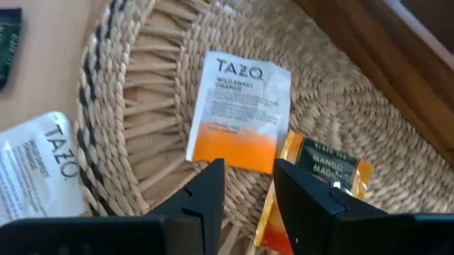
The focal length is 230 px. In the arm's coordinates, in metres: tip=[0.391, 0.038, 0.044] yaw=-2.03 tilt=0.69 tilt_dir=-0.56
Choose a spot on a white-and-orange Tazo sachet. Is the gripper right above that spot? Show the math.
White-and-orange Tazo sachet: at (240, 112)
Spot straight below the gripper: (242, 177)
Offset right in the image ≈ -0.002 m
Offset up in the image ≈ 0.042 m
Image right, in the arm's axes = (cos(yaw), sin(yaw)) = (cos(-2.03), sin(-2.03)) = (-0.443, -0.896)
Image up, in the arm's axes = (-sin(yaw), cos(yaw)) = (0.896, -0.443)
Move = offset right · image right + offset up · image up = -0.002 · (-0.443, -0.896) + 0.042 · (0.896, -0.443) = (0.039, -0.017) m
New position = tip + move = (0.391, 0.038) + (0.039, -0.017) = (0.430, 0.021) m
Distance to move = √(0.039² + (-0.017)²) = 0.043 m
Lined up (within 0.02 m)? 0.043 ≥ 0.02, so no
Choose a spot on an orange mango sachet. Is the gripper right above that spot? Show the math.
Orange mango sachet: at (323, 159)
Spot straight below the gripper: (242, 177)
Offset right in the image ≈ 0.056 m
Offset up in the image ≈ 0.012 m
Image right, in the arm's axes = (cos(yaw), sin(yaw)) = (cos(-2.03), sin(-2.03)) = (-0.443, -0.896)
Image up, in the arm's axes = (-sin(yaw), cos(yaw)) = (0.896, -0.443)
Move = offset right · image right + offset up · image up = 0.056 · (-0.443, -0.896) + 0.012 · (0.896, -0.443) = (-0.014, -0.055) m
New position = tip + move = (0.391, 0.038) + (-0.014, -0.055) = (0.377, -0.017) m
Distance to move = √((-0.014)² + (-0.055)²) = 0.057 m
Lined up (within 0.02 m)? 0.057 ≥ 0.02, so no
